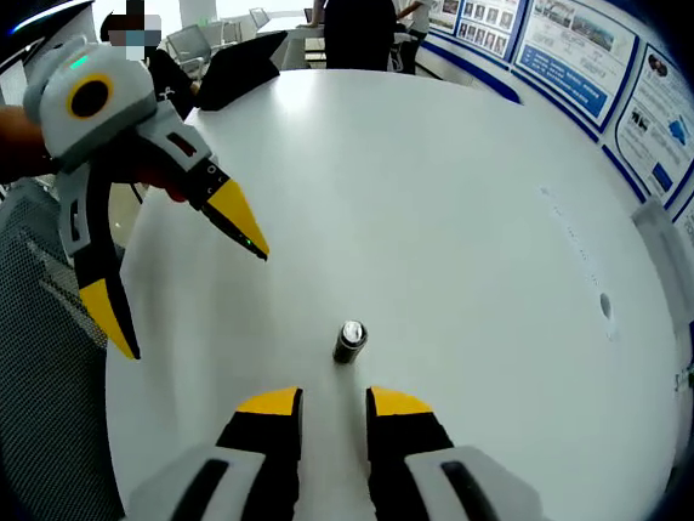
Estimate the true distance between point [182, 141] and point [363, 357]. Measure in millimetres. Roughly is fine. Digits only. 191
Distance from point [464, 311] to point [307, 142]? Measure in millimetres. Roughly is fine. Digits only. 272
Tell me how far into the scene point [288, 303] sits, measured from the camera. Measure in millimetres. Roughly is fine. Digits only. 193
How far into the scene is point [365, 309], counting from the camera? Measure in millimetres. Roughly is fine. Digits only. 196
What's the length of the vector from point [288, 303] to point [365, 309]? Measure in millimetres. Roughly is fine. Digits only. 60
What's the camera's distance to point [334, 431]? Measure in millimetres. Roughly is fine. Digits only. 145
Need depth of point [363, 357] from the camera. Measure in millimetres. Roughly is fine. Digits only. 175
what is distance of point [182, 141] to the camera
Measure in millimetres. Roughly is fine. Digits only. 123
